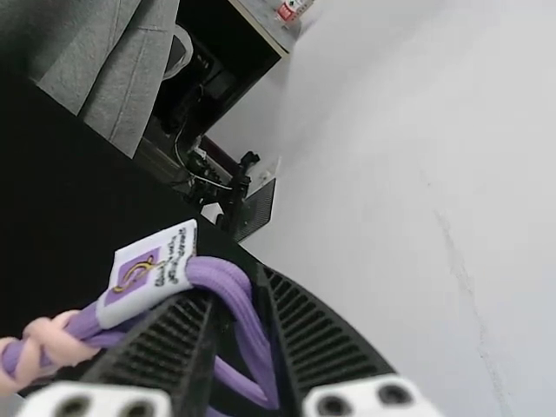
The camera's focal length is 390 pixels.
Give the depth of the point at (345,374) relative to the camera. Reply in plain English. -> I'd say 3.4 inches.
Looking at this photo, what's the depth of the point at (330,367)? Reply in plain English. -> It's about 3.4 inches away.
